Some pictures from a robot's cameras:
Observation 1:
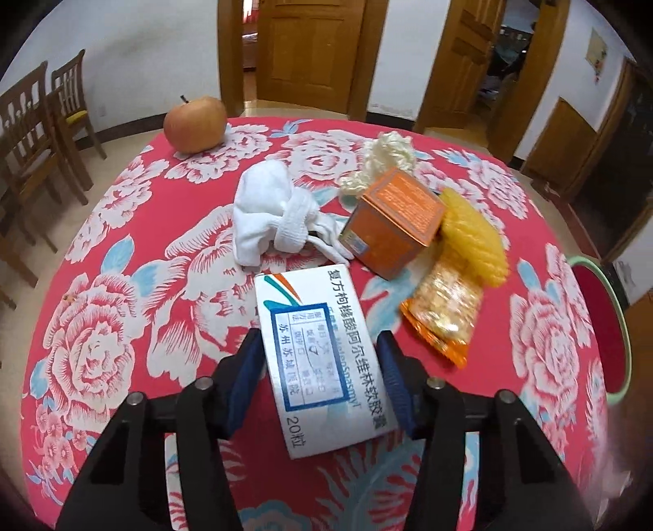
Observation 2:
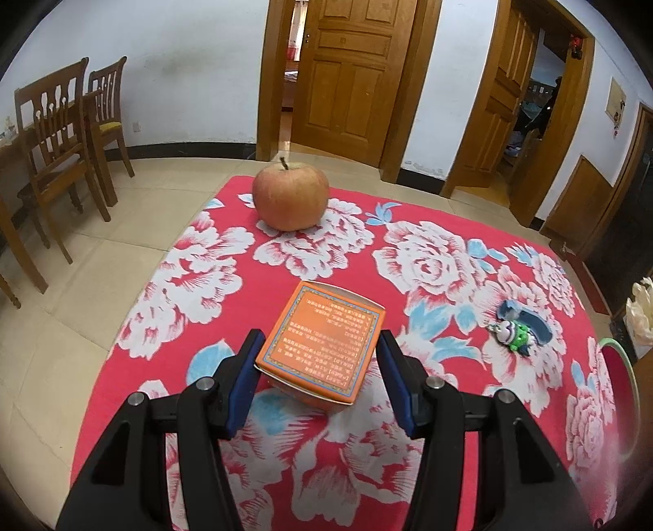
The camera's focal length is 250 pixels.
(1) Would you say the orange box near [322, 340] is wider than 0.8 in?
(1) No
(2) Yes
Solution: (2)
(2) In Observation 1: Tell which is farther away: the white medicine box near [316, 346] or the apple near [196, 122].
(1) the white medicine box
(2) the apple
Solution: (2)
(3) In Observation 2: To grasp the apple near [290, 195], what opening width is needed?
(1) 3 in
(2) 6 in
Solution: (1)
